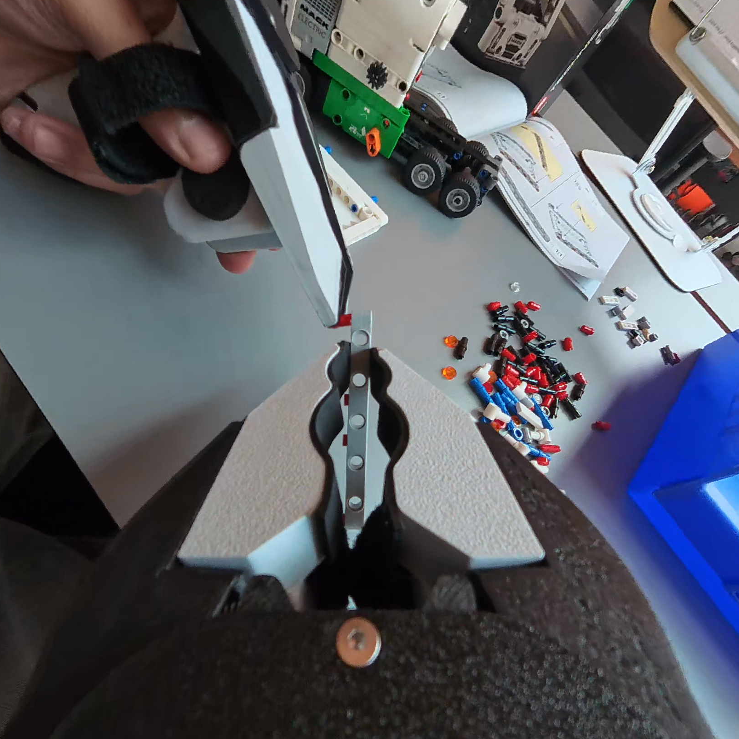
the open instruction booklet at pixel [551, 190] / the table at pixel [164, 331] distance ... 15.5 inches
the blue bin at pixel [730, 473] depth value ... 7.3 inches
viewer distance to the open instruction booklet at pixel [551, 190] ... 15.3 inches
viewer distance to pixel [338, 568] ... 5.7 inches
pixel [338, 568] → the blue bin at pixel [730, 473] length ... 8.0 inches
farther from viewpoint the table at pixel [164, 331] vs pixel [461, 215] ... pixel [461, 215]
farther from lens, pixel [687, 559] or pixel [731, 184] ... pixel [731, 184]
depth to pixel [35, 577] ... 9.1 inches
